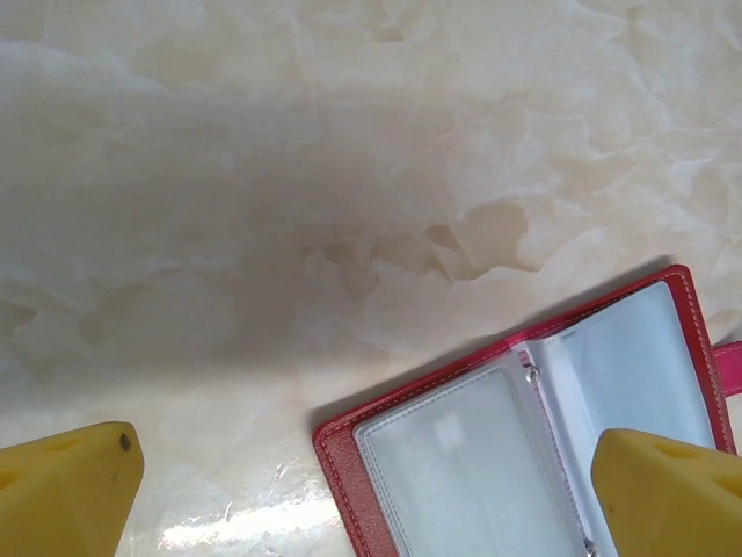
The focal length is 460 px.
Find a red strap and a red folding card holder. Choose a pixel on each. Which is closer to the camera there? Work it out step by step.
Red strap: at (727, 354), depth: about 18.7 cm
Red folding card holder: at (467, 461), depth: about 15.6 cm
Comparison: 15.6 < 18.7
Closer to the camera: red folding card holder
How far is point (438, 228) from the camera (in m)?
0.158
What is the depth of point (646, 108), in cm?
17.9
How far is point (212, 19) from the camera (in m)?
0.139
